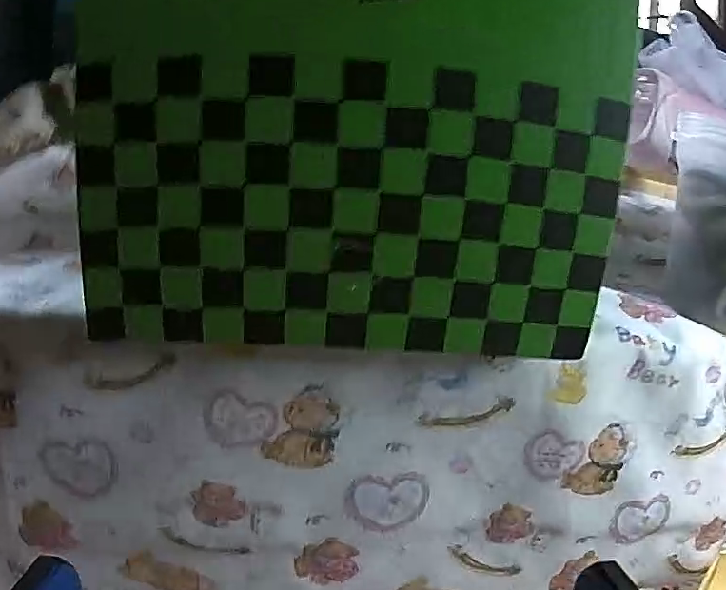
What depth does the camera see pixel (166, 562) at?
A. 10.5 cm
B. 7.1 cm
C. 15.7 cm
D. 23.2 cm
D
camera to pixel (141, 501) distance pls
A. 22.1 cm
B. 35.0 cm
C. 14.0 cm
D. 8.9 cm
A
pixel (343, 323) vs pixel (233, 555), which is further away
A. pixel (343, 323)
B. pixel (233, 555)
B
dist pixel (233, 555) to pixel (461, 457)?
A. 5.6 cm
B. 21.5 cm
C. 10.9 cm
C
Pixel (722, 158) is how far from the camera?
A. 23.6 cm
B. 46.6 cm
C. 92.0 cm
A
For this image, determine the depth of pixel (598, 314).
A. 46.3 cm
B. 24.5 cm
B
